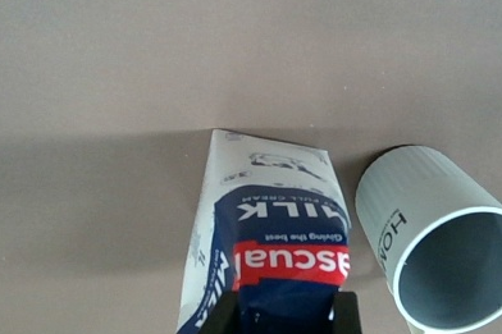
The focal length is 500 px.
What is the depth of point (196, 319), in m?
0.208
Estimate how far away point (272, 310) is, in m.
0.146
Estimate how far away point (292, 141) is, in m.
0.325
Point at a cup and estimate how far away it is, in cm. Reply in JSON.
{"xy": [453, 232], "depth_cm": 33.8}
